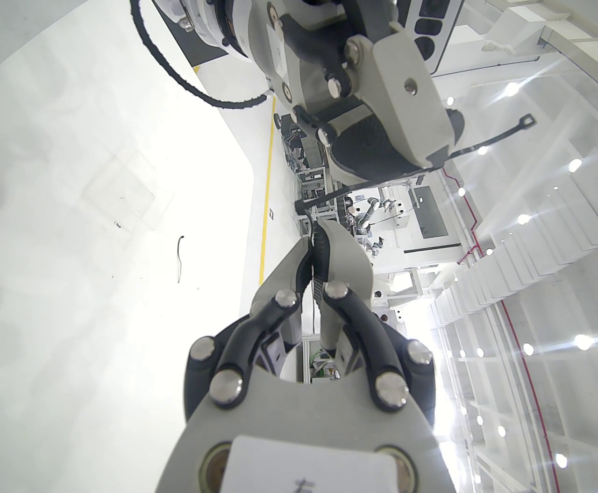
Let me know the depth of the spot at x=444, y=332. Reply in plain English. The spot at x=444, y=332 sits about 6.07m away.
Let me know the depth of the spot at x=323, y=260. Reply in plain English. The spot at x=323, y=260 sits about 0.11m away.
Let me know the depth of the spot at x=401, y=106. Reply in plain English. The spot at x=401, y=106 sits about 0.08m away.
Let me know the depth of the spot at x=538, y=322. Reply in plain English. The spot at x=538, y=322 sits about 4.01m away.
